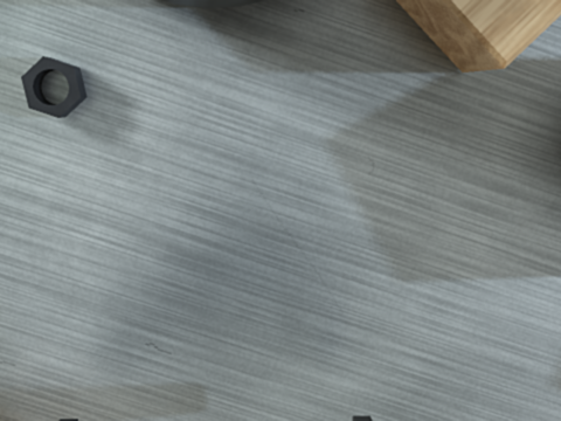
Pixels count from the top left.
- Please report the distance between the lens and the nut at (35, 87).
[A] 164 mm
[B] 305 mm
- [A] 164 mm
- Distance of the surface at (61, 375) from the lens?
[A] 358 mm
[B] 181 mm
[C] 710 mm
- [B] 181 mm
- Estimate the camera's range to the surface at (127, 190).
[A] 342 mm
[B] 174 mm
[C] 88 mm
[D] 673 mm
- [B] 174 mm
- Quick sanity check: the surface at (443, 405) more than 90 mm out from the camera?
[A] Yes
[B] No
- [A] Yes
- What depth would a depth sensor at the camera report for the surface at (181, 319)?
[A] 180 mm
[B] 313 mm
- [A] 180 mm
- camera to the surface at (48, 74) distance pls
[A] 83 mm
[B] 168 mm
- [B] 168 mm
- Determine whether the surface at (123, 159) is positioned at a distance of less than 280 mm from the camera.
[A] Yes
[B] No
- [A] Yes
